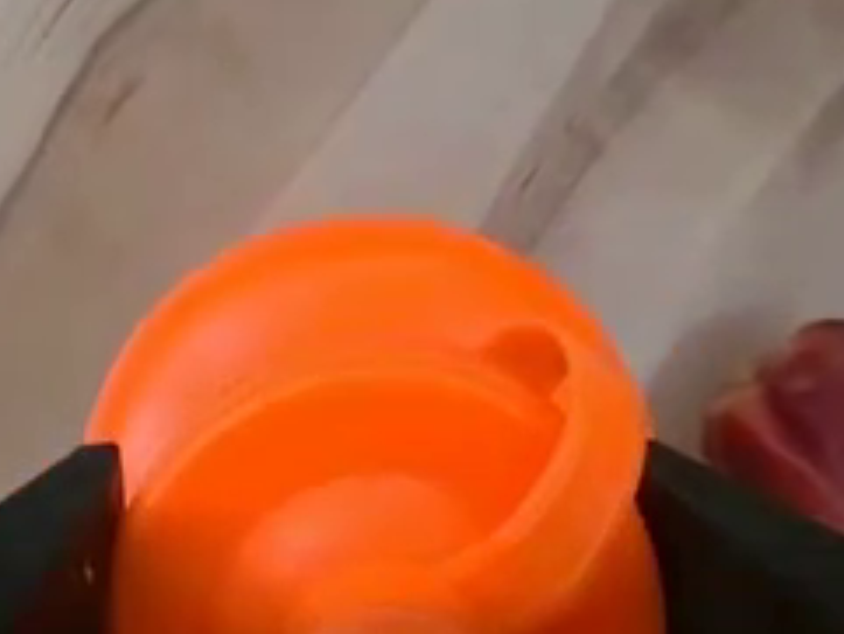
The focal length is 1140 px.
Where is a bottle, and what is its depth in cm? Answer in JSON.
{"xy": [379, 565], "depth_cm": 8.1}
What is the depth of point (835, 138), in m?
0.266
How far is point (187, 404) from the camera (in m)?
0.106
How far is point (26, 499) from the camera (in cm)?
9.0
